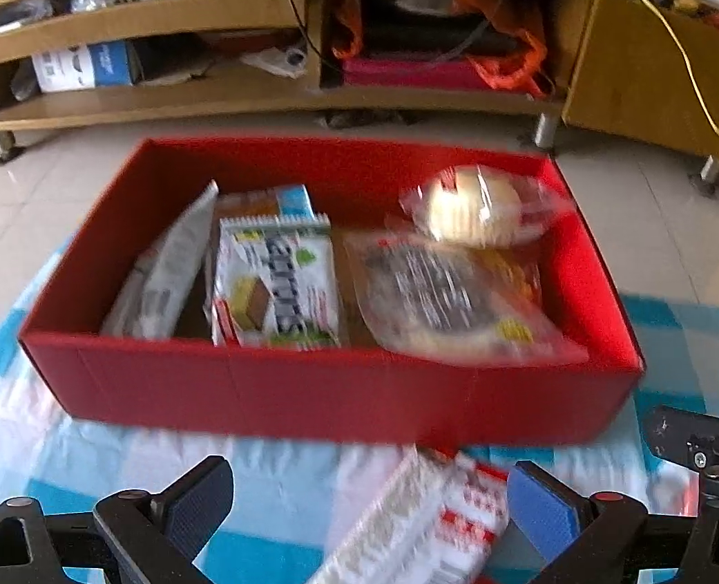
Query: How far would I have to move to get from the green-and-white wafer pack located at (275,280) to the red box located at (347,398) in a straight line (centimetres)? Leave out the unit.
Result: 6.7
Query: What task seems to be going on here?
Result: The gripper seems to be moving packaged snacks into or out of an open box.
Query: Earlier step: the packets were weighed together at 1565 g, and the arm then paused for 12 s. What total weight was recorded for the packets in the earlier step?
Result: The recorded total weight was 1565 g.
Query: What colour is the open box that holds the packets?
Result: The open box is red.
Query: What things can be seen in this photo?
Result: There is a red box with several packaged snacks inside, another packet in front of it, a checked cloth, a tiled floor, wooden shelves and a black two-fingered gripper.
